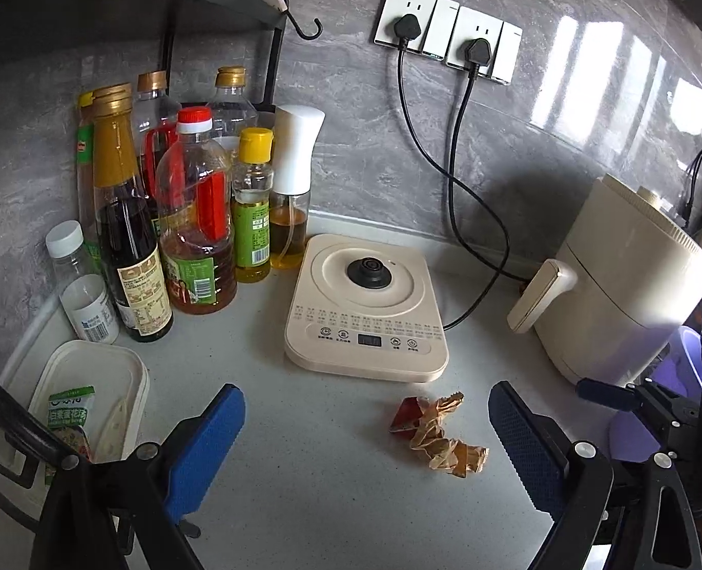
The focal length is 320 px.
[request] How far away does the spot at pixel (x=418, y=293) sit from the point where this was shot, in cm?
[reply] I'd estimate 38.2 cm.
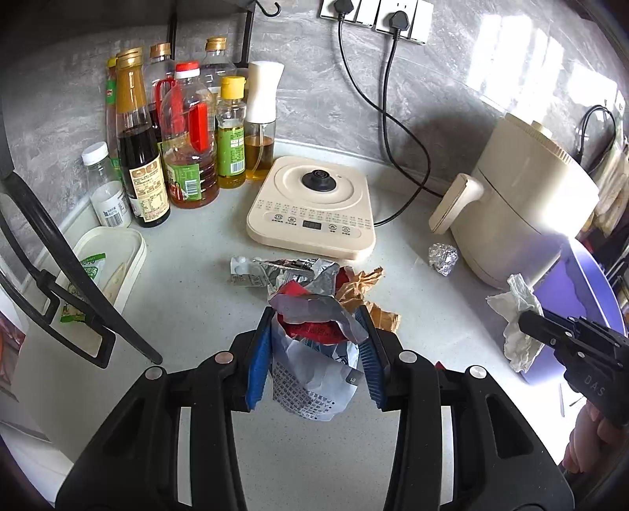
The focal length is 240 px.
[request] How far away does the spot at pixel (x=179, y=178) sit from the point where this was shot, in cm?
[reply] I'd estimate 28.9 cm.
